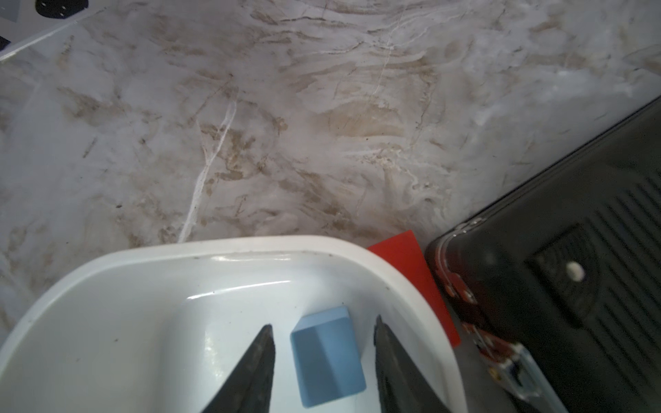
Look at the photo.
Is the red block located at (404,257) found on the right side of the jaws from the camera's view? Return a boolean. True
